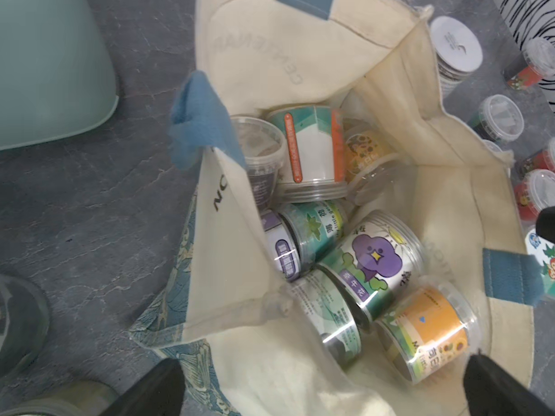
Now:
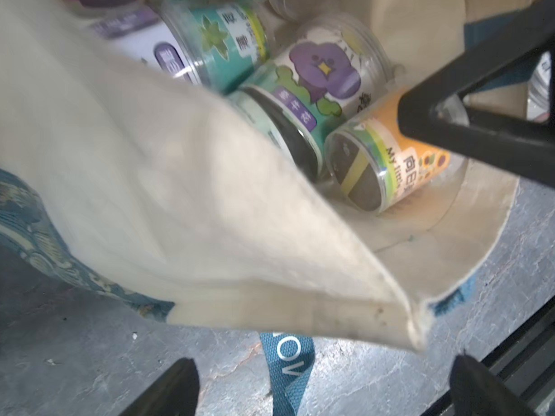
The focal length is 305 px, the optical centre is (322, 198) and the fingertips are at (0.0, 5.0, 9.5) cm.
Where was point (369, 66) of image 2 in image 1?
[409, 254]
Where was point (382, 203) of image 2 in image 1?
[413, 380]
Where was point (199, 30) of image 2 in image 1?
[305, 224]
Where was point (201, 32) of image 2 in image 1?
[306, 225]
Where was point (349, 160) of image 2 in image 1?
[388, 343]
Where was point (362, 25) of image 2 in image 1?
[404, 225]
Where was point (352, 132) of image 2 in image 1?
[388, 326]
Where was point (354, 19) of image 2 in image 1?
[398, 220]
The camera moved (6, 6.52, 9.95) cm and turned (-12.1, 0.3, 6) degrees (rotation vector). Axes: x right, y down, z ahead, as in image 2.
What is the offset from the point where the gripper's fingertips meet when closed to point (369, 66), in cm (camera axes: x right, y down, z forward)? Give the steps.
Same point in image 1: (409, 254)
Lens distortion: small, but non-square pixels can throw off triangulation
Depth by eye: about 19.1 cm
Right of the camera: about 2.9 cm
Down from the camera: about -7.8 cm
From the fingertips = (right, down, depth) - fingertips = (2.9, -7.8, 19.1) - (0.0, 5.0, 9.5) = (2.9, -12.8, 9.6) cm
Is that point where the fingertips would close? no
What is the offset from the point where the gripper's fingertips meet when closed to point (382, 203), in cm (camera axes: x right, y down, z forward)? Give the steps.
Same point in image 1: (413, 380)
Lens distortion: small, but non-square pixels can throw off triangulation
Depth by eye: about 16.2 cm
Right of the camera = (x - centre x) * depth / focal length = (382 - 322) * 16.2 / 305 = 3.2 cm
Down from the camera = (y - centre y) * depth / focal length = (203 - 198) * 16.2 / 305 = 0.3 cm
From the fingertips = (right, down, depth) - fingertips = (3.2, 0.3, 16.2) - (0.0, 5.0, 9.5) = (3.2, -4.7, 6.7) cm
Is that point where the fingertips would close? no
